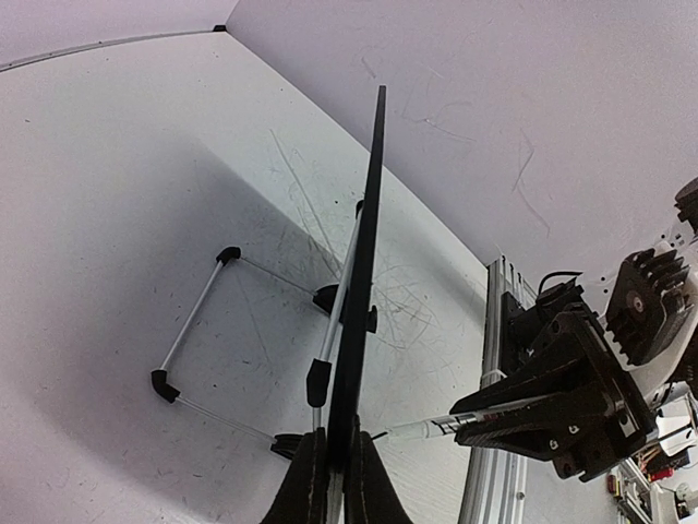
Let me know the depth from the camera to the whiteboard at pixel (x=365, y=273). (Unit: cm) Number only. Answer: 11
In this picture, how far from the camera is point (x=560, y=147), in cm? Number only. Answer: 57
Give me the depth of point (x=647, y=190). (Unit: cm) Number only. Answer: 53
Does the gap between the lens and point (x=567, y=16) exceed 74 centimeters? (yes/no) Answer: no
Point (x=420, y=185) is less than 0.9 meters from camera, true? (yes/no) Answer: yes
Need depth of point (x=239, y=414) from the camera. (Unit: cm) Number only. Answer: 26
